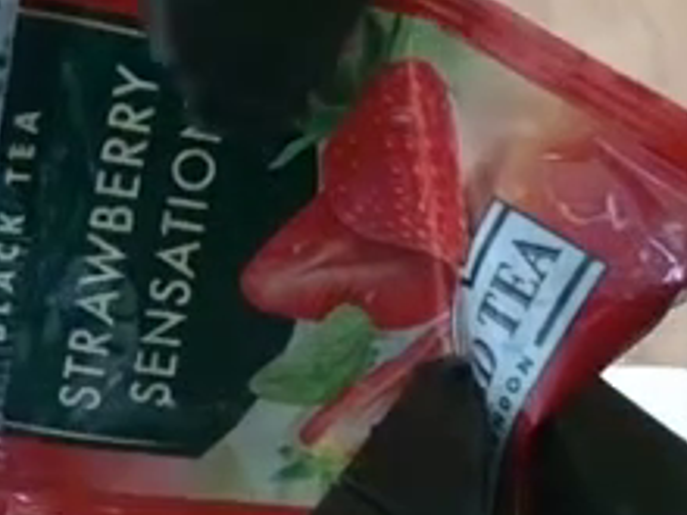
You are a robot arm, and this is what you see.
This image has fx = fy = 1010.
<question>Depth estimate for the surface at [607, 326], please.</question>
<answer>3.5 inches from the camera.</answer>
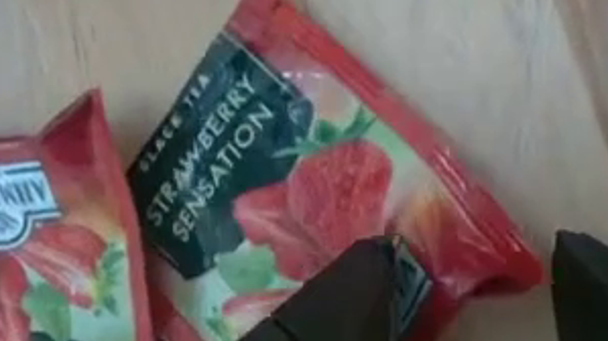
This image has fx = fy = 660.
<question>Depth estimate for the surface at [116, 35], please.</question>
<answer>5.4 inches from the camera.</answer>
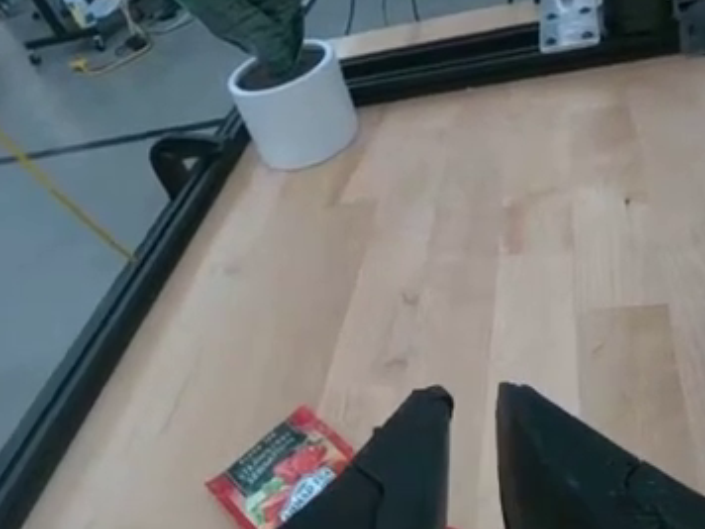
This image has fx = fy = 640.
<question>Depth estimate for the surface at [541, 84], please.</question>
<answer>21.3 inches from the camera.</answer>
